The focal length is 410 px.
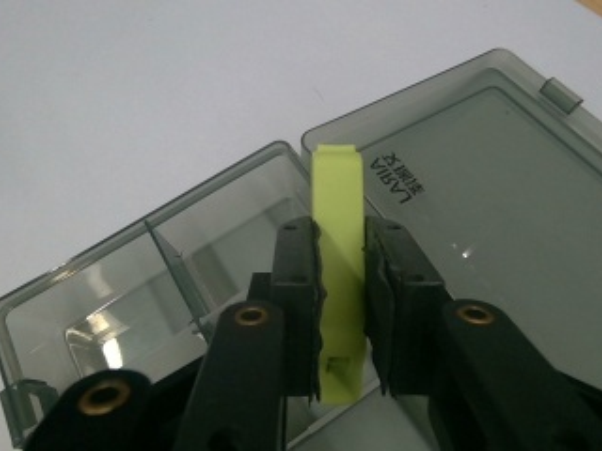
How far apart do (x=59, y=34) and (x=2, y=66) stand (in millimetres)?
41

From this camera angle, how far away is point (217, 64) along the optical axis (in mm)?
249

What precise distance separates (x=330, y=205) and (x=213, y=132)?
0.498ft

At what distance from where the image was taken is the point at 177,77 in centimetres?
24.6

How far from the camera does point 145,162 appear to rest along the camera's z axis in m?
0.221

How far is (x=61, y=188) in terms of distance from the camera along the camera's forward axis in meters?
0.218

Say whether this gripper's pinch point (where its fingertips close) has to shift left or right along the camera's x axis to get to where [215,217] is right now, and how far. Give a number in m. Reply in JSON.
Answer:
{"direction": "left", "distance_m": 0.045}

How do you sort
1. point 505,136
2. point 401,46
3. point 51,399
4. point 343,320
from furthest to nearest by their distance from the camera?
point 401,46 → point 505,136 → point 51,399 → point 343,320

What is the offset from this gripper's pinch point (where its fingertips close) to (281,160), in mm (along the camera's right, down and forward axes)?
(-17, -34, 58)

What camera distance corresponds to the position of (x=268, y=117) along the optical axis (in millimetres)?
229

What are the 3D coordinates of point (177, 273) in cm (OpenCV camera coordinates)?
(-5.1, 2.0, 17.1)

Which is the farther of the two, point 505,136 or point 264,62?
point 264,62

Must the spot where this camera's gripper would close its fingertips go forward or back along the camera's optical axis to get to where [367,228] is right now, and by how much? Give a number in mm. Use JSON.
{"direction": "back", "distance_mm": 20}

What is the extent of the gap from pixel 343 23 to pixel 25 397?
25.1 cm

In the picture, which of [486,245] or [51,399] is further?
[486,245]

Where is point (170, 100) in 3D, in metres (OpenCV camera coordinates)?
(-0.076, -0.073, 0.239)

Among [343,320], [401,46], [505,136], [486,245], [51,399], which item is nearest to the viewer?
[343,320]

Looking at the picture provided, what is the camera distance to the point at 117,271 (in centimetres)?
17.1

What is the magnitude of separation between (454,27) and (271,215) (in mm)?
166

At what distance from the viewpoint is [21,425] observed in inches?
5.18

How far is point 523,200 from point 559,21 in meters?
0.133

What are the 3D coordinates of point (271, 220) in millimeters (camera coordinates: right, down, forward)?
(-14, -2, 200)

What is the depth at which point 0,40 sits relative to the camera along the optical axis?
0.891ft

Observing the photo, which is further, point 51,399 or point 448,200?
point 448,200

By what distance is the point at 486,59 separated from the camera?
0.715ft

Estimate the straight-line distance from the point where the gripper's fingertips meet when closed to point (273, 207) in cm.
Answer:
9.4

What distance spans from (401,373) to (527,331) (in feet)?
0.406
